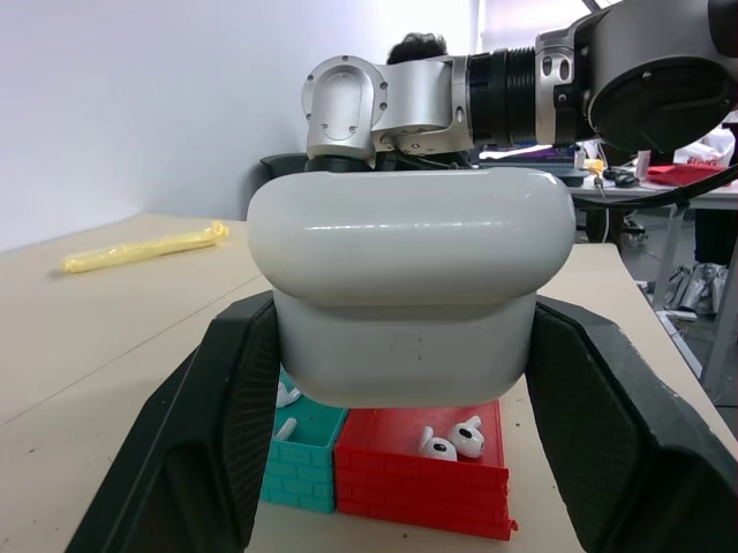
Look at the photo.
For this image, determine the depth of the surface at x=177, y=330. ~43.1 cm.
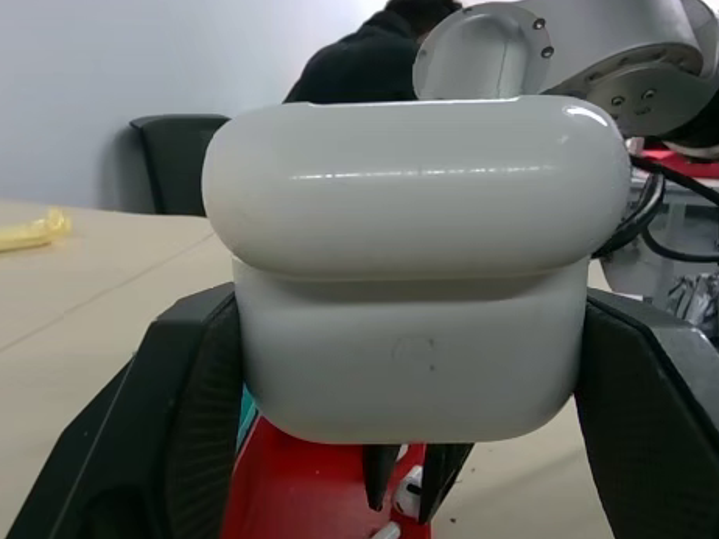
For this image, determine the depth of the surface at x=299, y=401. ~8.8 cm.
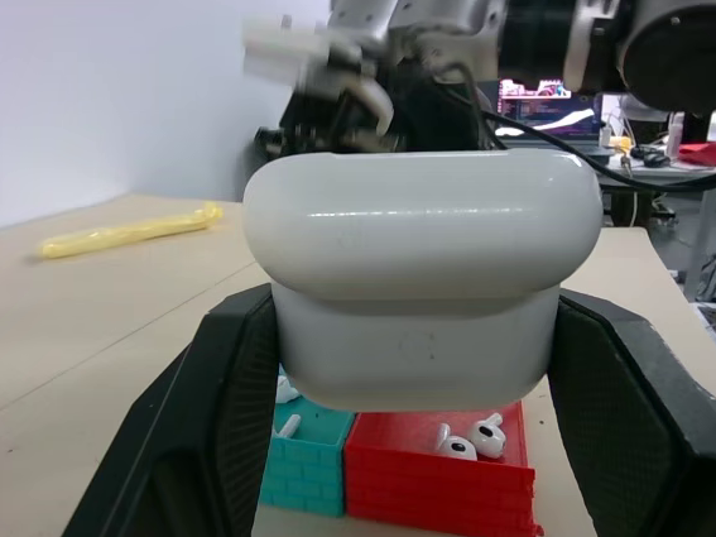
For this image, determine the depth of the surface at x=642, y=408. ~6.1 cm.
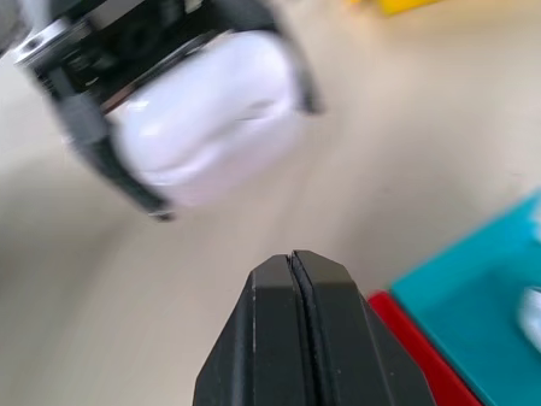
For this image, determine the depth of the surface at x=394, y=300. ~17.3 cm.
